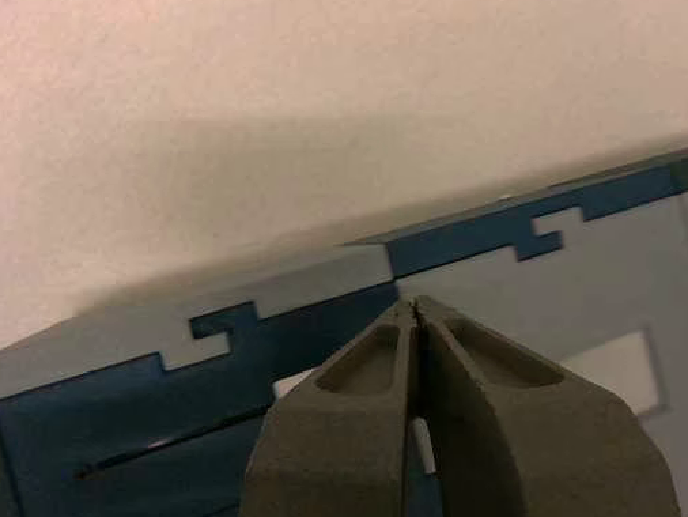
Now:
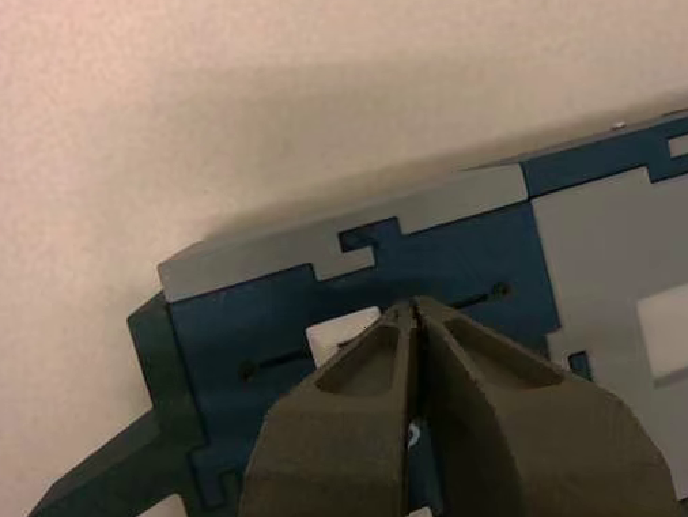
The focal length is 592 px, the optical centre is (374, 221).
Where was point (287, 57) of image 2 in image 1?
[171, 126]
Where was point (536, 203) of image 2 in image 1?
[401, 284]
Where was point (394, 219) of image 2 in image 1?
[251, 304]
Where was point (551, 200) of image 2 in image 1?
[417, 280]
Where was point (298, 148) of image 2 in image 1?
[181, 219]
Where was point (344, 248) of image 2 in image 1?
[196, 335]
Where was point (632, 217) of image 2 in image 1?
[500, 296]
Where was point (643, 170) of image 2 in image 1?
[510, 249]
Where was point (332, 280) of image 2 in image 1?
[181, 370]
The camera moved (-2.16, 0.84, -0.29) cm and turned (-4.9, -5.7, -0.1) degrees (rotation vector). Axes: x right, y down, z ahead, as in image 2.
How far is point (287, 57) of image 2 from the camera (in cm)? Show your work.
Match in image 1: (171, 126)
Lens distortion: small
With the camera's turn undone = (171, 126) rotated by (4.9, 5.7, 0.1) degrees = (232, 76)
Disparity in x = 232 - 287 = -55 px
Pixels from centre = 232 - 374 = -142 px
Depth = (focal length * move right - pixels from centre * move ahead) / disparity = (592 * (-2.16) - (-142) * (-0.29)) / (-55) = (-1278.72 - 41.18) / (-55) = -1319.9 / (-55) = 24.0 cm
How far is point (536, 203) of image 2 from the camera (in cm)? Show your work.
Match in image 1: (401, 284)
Lens distortion: small
With the camera's turn undone = (401, 284) rotated by (4.9, 5.7, 0.1) degrees = (460, 234)
Disparity in x = 460 - 536 = -76 px
Pixels from centre = 460 - 374 = 86 px
Depth = (focal length * move right - pixels from centre * move ahead) / disparity = (592 * (-2.16) - 86 * (-0.29)) / (-76) = (-1278.72 - (-24.94)) / (-76) = -1253.78 / (-76) = 16.5 cm
